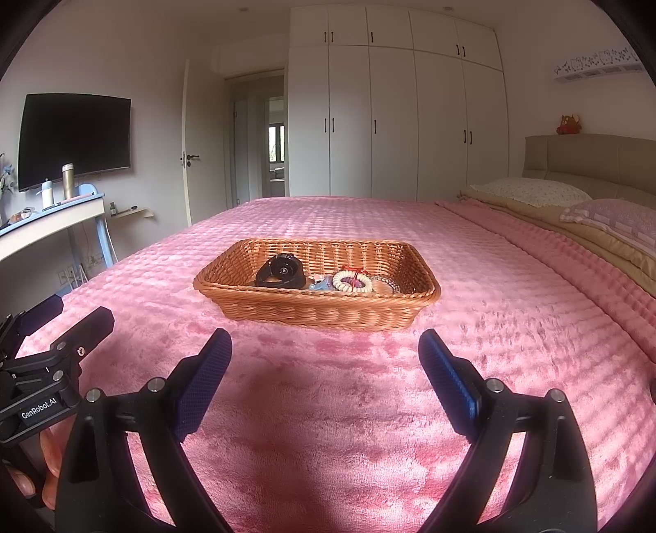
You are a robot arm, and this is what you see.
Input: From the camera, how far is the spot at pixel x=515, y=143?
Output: Approx. 163.1 centimeters.
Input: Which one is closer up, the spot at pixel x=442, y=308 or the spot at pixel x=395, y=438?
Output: The spot at pixel x=395, y=438.
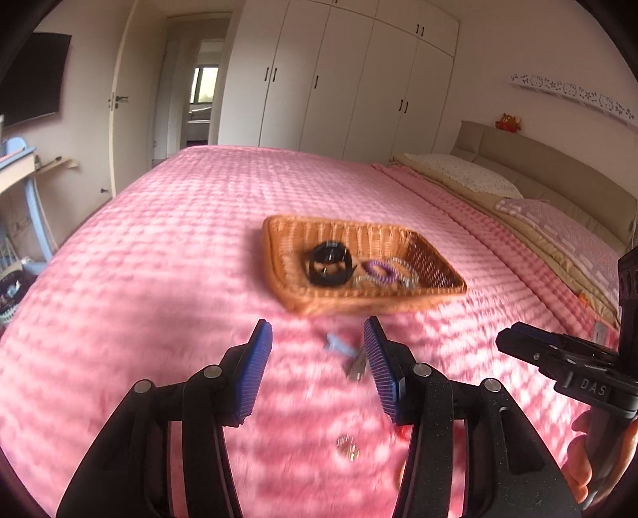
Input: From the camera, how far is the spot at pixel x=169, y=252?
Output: Approx. 33.5 centimeters.
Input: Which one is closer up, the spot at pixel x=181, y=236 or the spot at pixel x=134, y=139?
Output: The spot at pixel x=181, y=236.
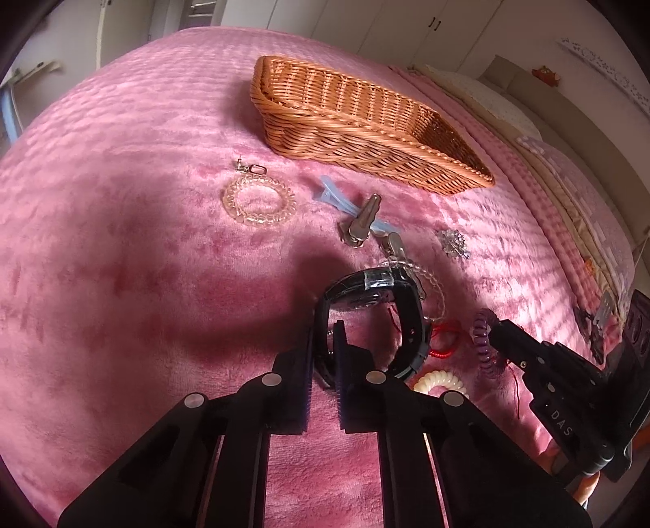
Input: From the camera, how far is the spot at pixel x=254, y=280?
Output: Approx. 13.6 centimeters.
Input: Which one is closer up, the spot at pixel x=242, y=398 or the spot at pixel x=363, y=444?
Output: The spot at pixel x=242, y=398.
